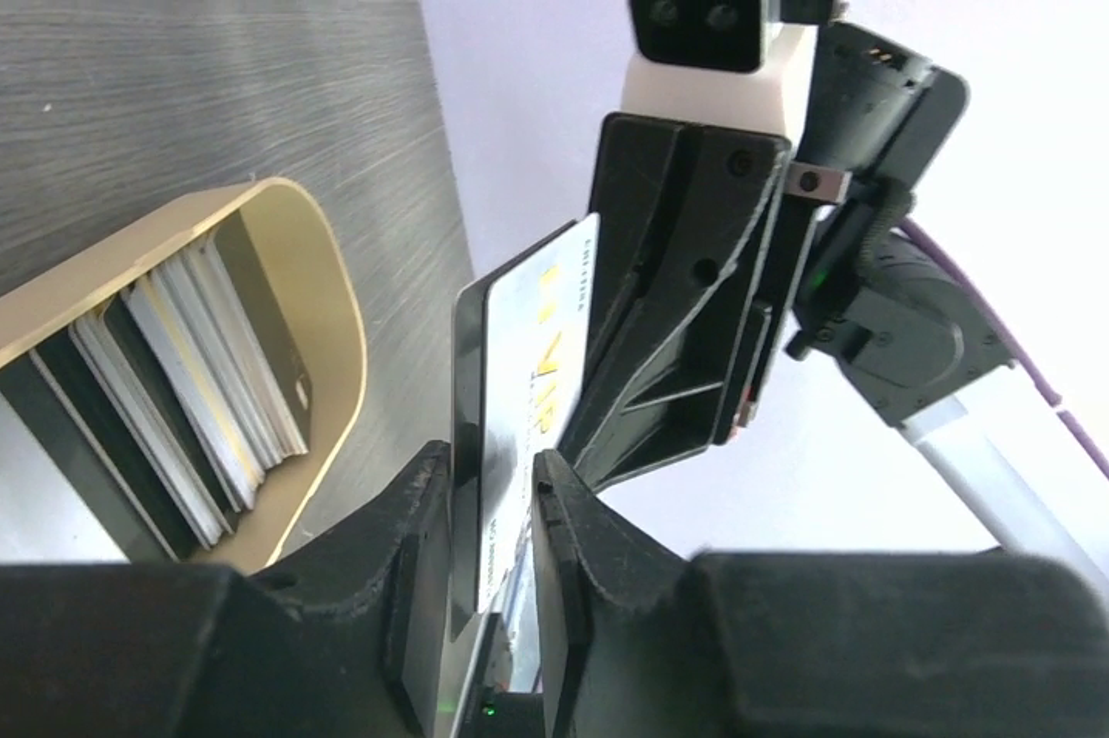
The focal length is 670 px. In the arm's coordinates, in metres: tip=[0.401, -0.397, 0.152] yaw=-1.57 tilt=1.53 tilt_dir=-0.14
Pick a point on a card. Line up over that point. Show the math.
Card: at (541, 341)
Spot straight below the gripper: (75, 501)
Gap right in the picture ≈ -0.013 m (measured parallel to the ground, though from here the point appears right of the landing spot)
Gap up in the picture ≈ 0.020 m
Picture right, in the arm's axes = (cos(yaw), sin(yaw)) = (cos(-1.57), sin(-1.57)) = (0.001, -1.000)
Picture up, in the arm's axes = (-sin(yaw), cos(yaw)) = (1.000, 0.001)
Move = gap right × picture right + gap up × picture up = -0.013 × (0.001, -1.000) + 0.020 × (1.000, 0.001) = (0.020, 0.013) m
Goal = tip + move = (0.401, -0.397) + (0.020, 0.013) = (0.421, -0.384) m
Length of the move = √(0.020² + 0.013²) = 0.024 m
Lined up before moving (within 0.02 m)? 0.024 ≥ 0.02, so no
